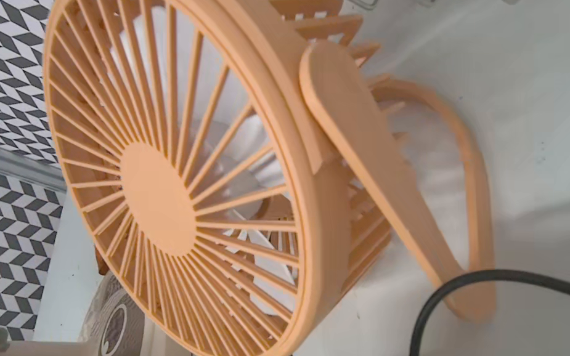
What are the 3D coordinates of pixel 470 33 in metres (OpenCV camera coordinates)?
(0.070, -0.049, 0.168)

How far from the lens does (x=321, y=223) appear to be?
0.309ft

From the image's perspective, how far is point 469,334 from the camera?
132mm

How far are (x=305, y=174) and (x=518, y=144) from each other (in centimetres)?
8.7

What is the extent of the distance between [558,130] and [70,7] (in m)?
0.15

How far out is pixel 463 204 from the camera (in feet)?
0.48

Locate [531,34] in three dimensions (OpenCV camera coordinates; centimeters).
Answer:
(8.3, -4.4, 15.1)

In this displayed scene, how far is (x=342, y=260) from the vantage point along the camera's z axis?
0.10 m

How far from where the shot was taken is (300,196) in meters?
0.09

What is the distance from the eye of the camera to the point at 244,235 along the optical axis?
0.13m

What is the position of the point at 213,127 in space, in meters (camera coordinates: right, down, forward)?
(-0.020, -0.013, 0.119)

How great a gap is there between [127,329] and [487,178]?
241mm

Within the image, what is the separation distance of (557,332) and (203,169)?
10.9 cm

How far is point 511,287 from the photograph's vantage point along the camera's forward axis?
0.13 metres

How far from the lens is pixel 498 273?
12.1 centimetres

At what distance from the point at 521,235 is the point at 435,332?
0.04 metres

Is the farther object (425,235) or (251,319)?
(251,319)

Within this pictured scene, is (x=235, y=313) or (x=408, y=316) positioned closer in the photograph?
(x=235, y=313)

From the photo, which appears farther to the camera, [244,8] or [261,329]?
[261,329]

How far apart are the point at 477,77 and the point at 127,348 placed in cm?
24.9

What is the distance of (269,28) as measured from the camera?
0.10 m

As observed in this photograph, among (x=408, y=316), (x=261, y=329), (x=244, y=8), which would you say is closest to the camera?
(x=244, y=8)

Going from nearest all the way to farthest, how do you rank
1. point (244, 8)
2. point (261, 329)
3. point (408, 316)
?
point (244, 8) < point (261, 329) < point (408, 316)
